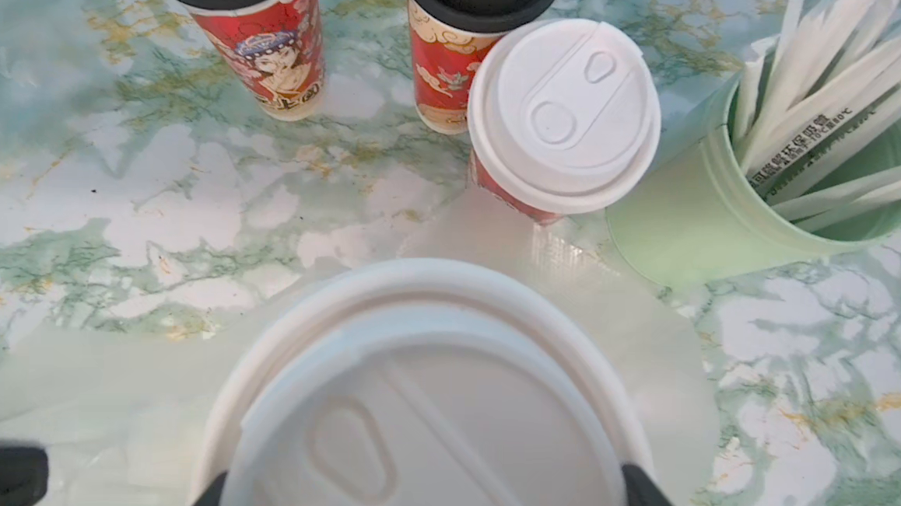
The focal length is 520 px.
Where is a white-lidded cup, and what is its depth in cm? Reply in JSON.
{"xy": [566, 114], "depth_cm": 23.9}
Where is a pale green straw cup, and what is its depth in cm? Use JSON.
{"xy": [696, 228], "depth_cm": 30.5}
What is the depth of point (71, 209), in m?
0.390
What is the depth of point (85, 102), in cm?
41.3
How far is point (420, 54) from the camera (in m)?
0.319
